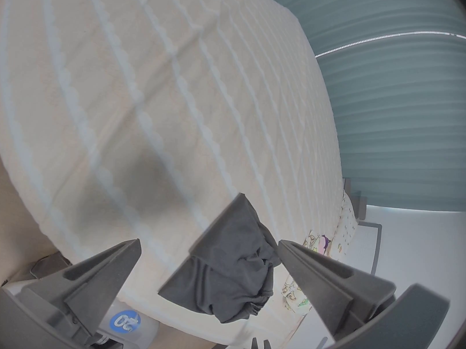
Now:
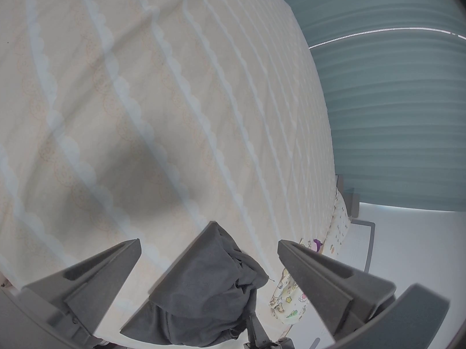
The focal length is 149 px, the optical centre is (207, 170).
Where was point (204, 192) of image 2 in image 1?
[236, 167]
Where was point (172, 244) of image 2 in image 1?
[212, 207]
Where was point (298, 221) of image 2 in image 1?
[307, 212]
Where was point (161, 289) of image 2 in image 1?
[203, 245]
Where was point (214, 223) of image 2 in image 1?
[243, 194]
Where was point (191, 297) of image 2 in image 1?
[225, 256]
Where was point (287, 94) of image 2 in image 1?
[296, 98]
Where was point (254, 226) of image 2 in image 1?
[271, 206]
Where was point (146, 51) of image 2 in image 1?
[196, 59]
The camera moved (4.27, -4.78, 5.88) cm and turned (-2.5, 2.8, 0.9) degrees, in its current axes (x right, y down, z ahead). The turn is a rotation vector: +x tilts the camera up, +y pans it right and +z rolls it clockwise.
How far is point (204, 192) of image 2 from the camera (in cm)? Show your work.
Same point in image 1: (236, 167)
Lens distortion: small
Corrected for the turn = (236, 167) rotated by (2.5, -2.8, -0.9) degrees = (228, 160)
Disparity in y = 160 - 192 = -32 px
Pixels from centre = 160 - 170 = -10 px
Depth = (focal length * move down - pixels from centre * move ahead) / disparity = (149 * (-4.78) - (-10) * 5.88) / (-32) = (-712.22 - (-58.8)) / (-32) = -653.42 / (-32) = 20.4 cm
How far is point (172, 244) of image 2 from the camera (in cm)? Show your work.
Same point in image 1: (212, 207)
Lens distortion: too large to triangulate
Depth: about 18.0 cm
